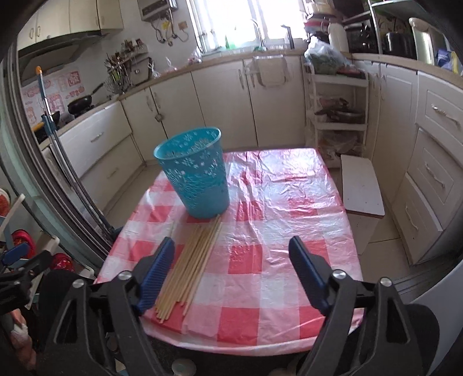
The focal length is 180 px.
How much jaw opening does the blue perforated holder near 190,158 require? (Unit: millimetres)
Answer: It measures about 104mm.
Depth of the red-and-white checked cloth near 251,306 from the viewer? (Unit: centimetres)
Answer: I'd estimate 21.5cm.
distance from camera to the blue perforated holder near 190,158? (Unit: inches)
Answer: Looks like 10.8in.
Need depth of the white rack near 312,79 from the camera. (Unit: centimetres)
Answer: 70.7cm, roughly.
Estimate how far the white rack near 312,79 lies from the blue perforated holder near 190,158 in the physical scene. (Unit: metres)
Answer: Around 0.841m, point to point.
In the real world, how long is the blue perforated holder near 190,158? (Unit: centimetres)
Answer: I'd say 19.3cm.
